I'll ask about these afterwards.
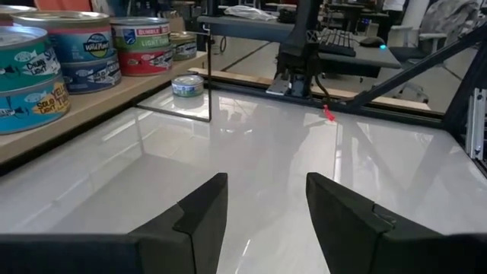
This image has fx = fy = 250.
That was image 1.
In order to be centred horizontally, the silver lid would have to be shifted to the right.
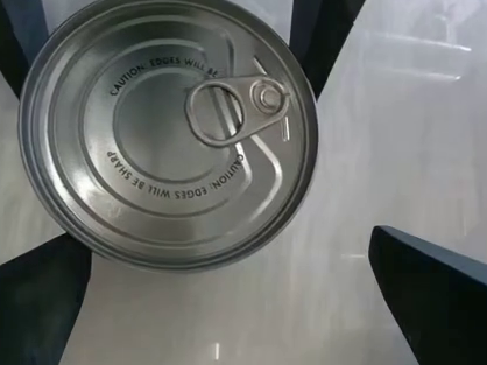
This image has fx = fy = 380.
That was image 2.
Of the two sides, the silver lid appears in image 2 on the left.
